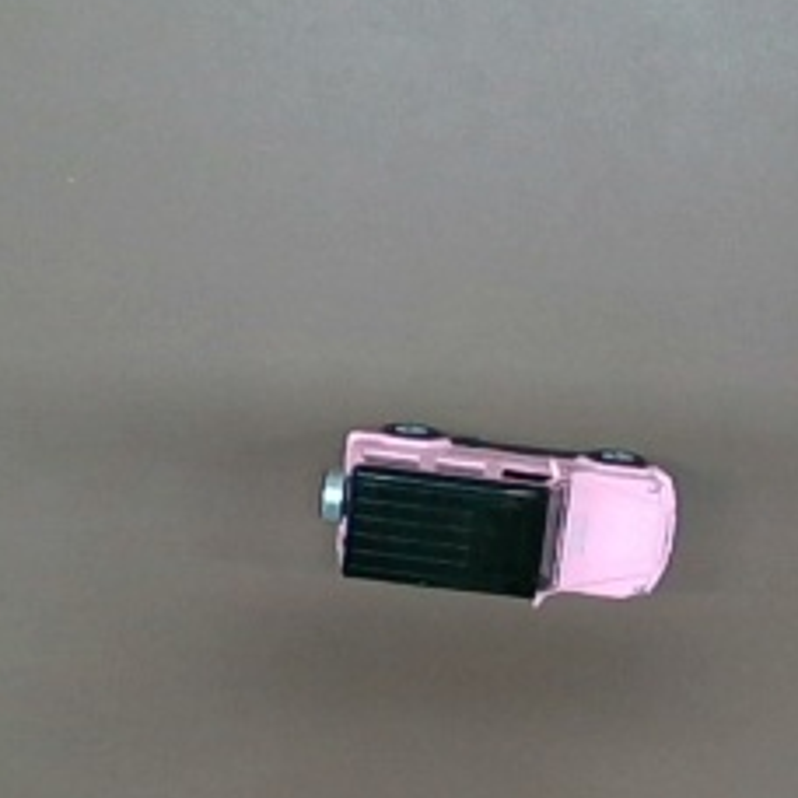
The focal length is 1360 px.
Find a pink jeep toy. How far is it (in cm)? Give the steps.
Position in the image: (432, 509)
Edges: (322, 492), (672, 537)
Size in the image = √((672 - 322)² + (537 - 492)²) = 353 px
Physical size ≈ 13.0 cm
Depth = focal length × physical size / size in the image = 1360 × 13.0 / 353 = 50.1 cm
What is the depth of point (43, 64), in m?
0.502
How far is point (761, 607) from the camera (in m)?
0.540
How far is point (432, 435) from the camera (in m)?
0.518
